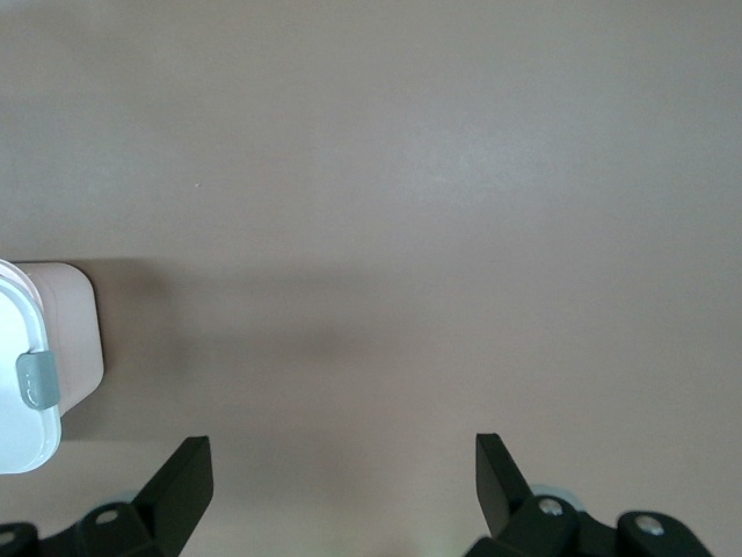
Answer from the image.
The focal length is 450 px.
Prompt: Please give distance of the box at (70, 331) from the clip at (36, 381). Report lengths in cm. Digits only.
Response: 8.5

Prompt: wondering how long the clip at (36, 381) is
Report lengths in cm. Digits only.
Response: 6.7

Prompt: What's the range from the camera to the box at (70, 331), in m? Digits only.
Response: 0.558

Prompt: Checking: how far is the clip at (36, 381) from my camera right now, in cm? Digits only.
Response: 48.8

